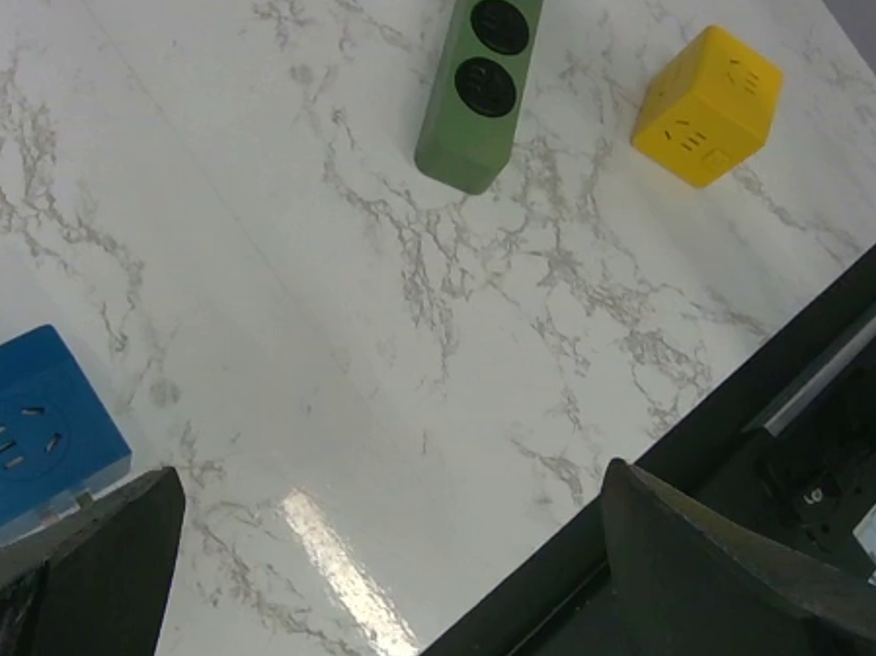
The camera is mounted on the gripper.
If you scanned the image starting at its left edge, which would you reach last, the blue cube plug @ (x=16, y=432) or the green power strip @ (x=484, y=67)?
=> The green power strip
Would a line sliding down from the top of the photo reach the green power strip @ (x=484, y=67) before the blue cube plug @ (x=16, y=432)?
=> Yes
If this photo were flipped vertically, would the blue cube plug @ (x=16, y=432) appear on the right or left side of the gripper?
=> Left
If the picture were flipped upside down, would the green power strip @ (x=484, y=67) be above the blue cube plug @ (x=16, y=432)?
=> No
